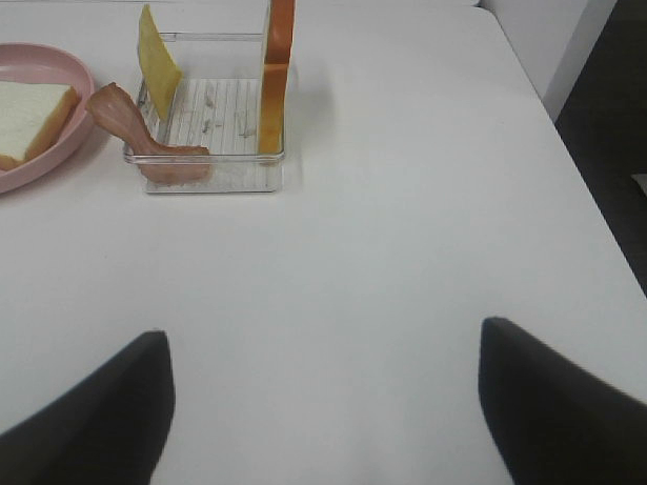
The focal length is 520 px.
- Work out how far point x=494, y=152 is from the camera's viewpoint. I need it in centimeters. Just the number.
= 51.3
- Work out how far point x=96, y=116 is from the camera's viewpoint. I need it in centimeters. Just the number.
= 40.8
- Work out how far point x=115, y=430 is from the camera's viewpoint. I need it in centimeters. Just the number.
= 9.0
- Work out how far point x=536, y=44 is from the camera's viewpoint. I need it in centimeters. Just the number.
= 56.8
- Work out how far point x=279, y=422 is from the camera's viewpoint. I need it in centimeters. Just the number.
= 34.3
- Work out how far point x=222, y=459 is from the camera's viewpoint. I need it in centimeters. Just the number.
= 32.9
